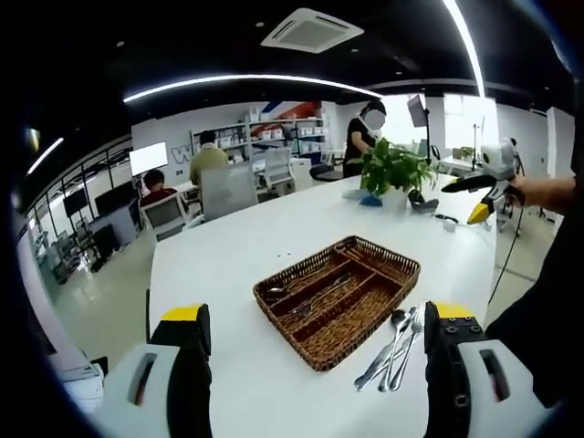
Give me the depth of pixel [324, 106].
5.35 metres.

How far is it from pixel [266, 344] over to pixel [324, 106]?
6.46 metres.

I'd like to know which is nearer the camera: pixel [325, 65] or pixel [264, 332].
Pixel [264, 332].

